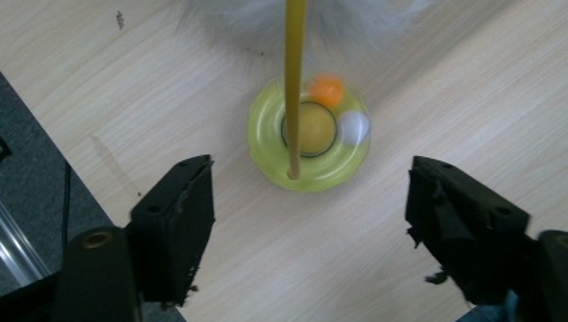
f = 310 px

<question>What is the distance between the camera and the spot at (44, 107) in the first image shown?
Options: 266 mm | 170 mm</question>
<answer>266 mm</answer>
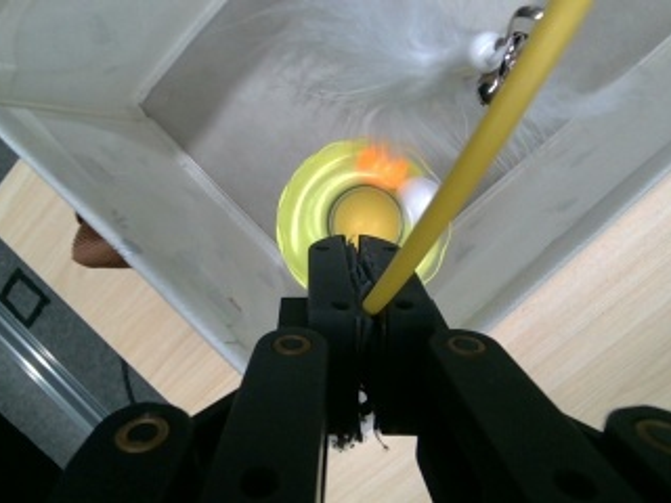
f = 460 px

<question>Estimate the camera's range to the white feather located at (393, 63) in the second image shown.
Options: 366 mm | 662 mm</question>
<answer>366 mm</answer>
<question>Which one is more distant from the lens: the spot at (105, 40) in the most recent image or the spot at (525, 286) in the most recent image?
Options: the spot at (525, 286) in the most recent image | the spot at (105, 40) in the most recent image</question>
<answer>the spot at (105, 40) in the most recent image</answer>
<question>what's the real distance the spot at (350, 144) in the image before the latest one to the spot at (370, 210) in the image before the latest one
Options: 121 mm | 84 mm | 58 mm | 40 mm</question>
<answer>84 mm</answer>
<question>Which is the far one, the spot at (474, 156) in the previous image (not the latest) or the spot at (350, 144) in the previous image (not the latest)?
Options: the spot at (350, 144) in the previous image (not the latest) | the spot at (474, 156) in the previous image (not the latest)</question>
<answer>the spot at (474, 156) in the previous image (not the latest)</answer>
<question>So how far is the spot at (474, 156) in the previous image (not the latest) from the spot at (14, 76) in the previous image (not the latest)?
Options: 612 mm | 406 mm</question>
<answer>406 mm</answer>
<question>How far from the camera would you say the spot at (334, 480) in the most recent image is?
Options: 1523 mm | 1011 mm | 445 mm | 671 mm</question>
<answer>445 mm</answer>
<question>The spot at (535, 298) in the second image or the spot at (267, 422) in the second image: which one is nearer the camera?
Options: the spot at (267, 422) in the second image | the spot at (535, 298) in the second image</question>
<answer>the spot at (267, 422) in the second image</answer>
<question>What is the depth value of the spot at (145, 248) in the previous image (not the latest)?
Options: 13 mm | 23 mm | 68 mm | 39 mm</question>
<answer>68 mm</answer>
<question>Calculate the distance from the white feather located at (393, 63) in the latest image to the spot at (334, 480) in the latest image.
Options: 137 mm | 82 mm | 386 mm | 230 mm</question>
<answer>386 mm</answer>
